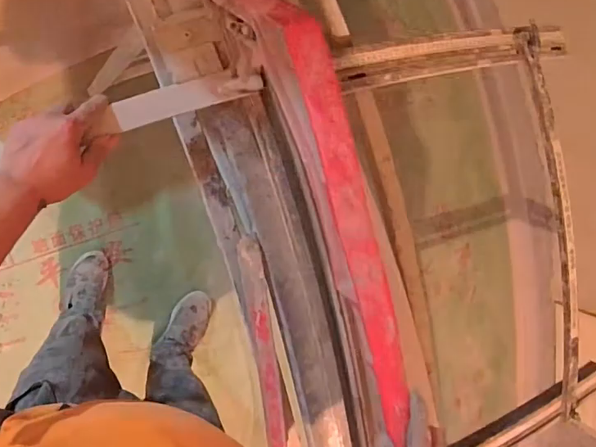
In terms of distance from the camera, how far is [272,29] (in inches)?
16.61

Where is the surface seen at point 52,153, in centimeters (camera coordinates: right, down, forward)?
(-24.6, -8.0, 47.3)

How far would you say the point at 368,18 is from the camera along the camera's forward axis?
1.624 m

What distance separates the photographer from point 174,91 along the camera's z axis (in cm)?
58.0

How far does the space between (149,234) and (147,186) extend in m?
0.141

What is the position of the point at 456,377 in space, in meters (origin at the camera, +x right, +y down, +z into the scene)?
(0.629, 0.536, 1.793)

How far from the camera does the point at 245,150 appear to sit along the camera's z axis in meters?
0.623

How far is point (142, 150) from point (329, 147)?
1.056 metres

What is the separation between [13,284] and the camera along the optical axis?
1.248m

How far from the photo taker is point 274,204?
2.082 ft

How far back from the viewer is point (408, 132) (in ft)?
5.579

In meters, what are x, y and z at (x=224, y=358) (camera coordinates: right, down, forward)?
(-0.218, 0.407, 1.470)

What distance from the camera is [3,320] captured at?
124.5cm

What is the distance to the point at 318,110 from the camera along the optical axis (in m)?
0.422
